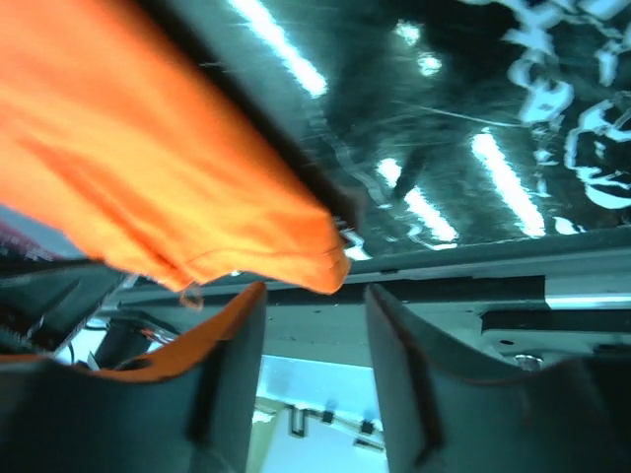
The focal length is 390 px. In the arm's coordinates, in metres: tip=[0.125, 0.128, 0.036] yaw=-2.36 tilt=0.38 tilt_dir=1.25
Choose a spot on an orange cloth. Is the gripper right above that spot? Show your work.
Orange cloth: pixel (130, 155)
Spot straight below the gripper: (321, 272)
Error right in the image ≈ -0.081 m
Error up in the image ≈ 0.029 m
Image right, in the arm's axes = (cos(yaw), sin(yaw)) = (cos(-2.36), sin(-2.36)) = (-0.710, -0.704)
Image up, in the arm's axes = (-sin(yaw), cos(yaw)) = (0.704, -0.710)
Move = error right × image right + error up × image up = -0.081 × (-0.710, -0.704) + 0.029 × (0.704, -0.710) = (0.078, 0.036) m
Goal = tip + move = (0.125, 0.128) + (0.078, 0.036) = (0.203, 0.164) m
Distance to move = √(0.078² + 0.036²) = 0.086 m
Lined up (within 0.02 m)? 0.086 ≥ 0.02, so no
